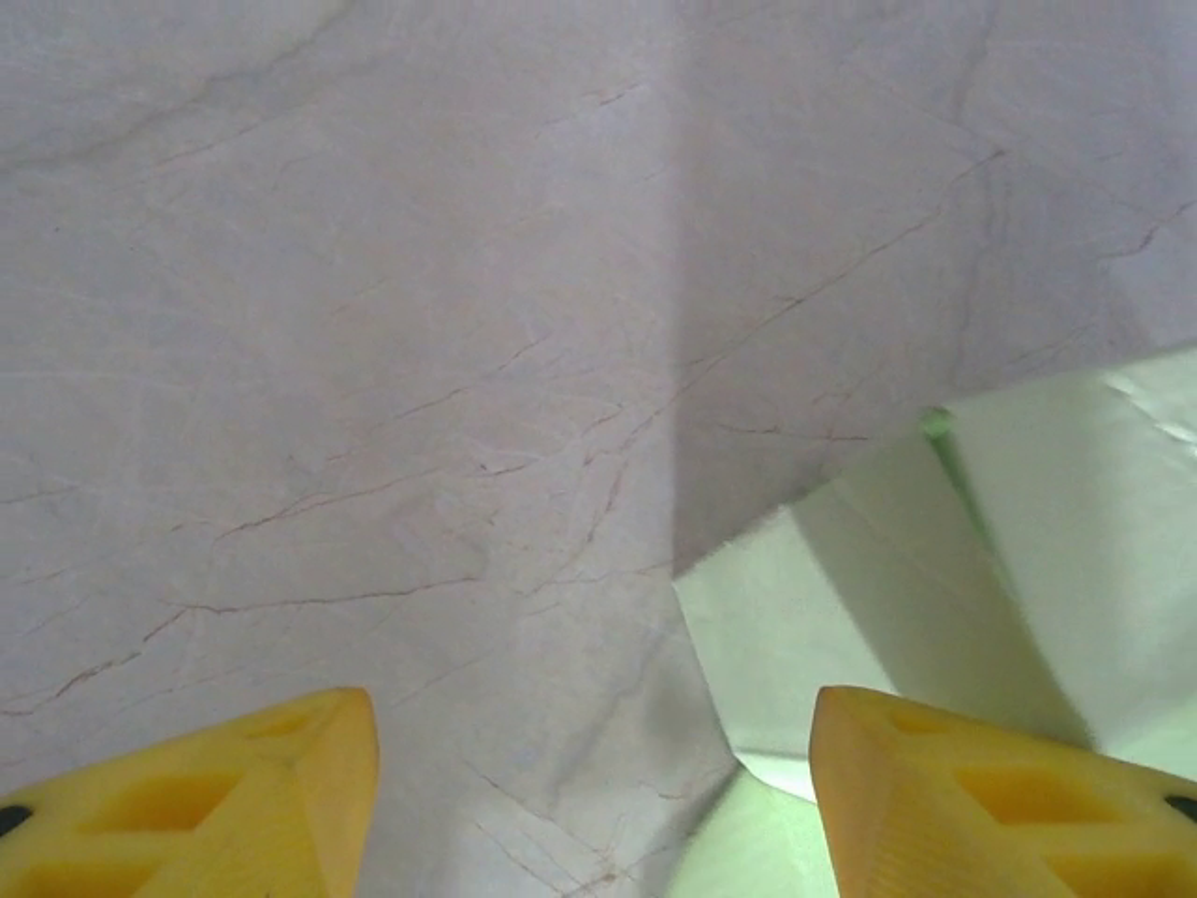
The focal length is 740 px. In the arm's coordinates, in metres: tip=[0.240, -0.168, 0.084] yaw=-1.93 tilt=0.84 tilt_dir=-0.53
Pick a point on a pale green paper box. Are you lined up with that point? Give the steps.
Pale green paper box: pixel (995, 569)
Where the gripper would land, going straight down: (533, 732)
Gap right in the picture ≈ 0.039 m
Gap up in the picture ≈ 0.015 m
Picture right, in the arm's axes = (cos(yaw), sin(yaw)) = (cos(-1.93), sin(-1.93)) = (-0.352, -0.936)
Picture up, in the arm's axes = (-sin(yaw), cos(yaw)) = (0.936, -0.352)
Move = gap right × picture right + gap up × picture up = 0.039 × (-0.352, -0.936) + 0.015 × (0.936, -0.352) = (0.000, -0.042) m
New position = tip + move = (0.240, -0.168) + (0.000, -0.042) = (0.240, -0.210) m
Length of the move = √(0.000² + (-0.042)²) = 0.042 m
Lined up (within 0.02 m)? 0.042 ≥ 0.02, so no
